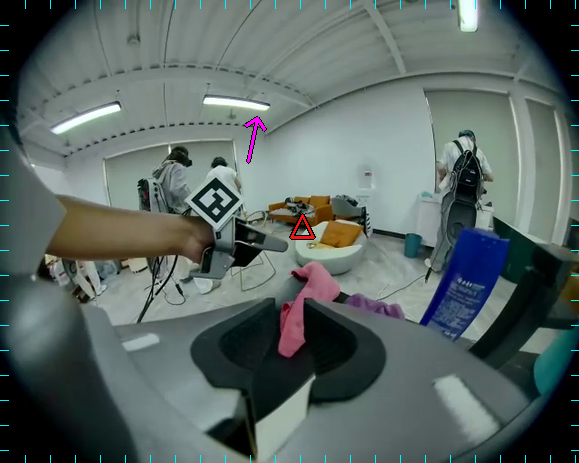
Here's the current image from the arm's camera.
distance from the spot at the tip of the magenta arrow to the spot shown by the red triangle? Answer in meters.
3.18
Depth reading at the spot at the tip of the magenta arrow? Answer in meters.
3.02
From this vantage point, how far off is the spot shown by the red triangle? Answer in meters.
3.39
